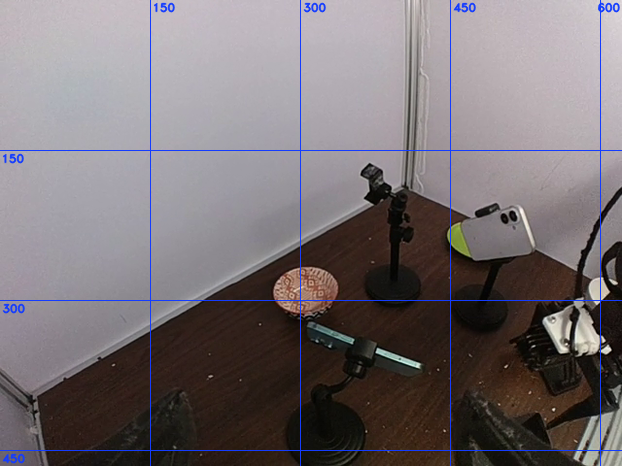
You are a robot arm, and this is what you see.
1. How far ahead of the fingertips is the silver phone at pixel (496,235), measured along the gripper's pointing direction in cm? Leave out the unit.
33.6
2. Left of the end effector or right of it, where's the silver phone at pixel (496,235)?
right
